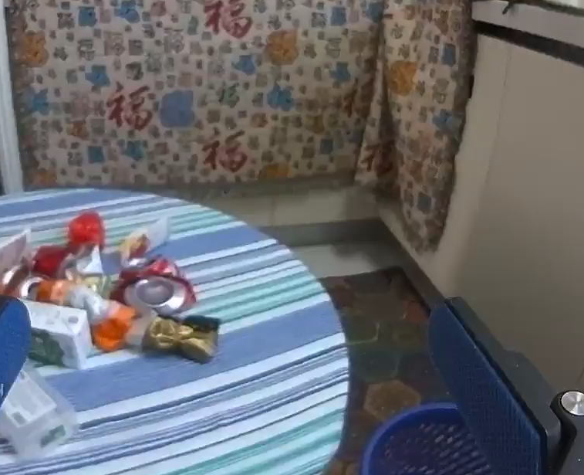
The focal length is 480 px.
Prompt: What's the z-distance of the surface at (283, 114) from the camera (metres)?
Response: about 1.145 metres

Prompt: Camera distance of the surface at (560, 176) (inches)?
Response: about 27.5 inches

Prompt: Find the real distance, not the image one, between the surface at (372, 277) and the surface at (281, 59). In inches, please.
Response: about 25.4 inches

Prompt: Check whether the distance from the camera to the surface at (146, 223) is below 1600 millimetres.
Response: yes

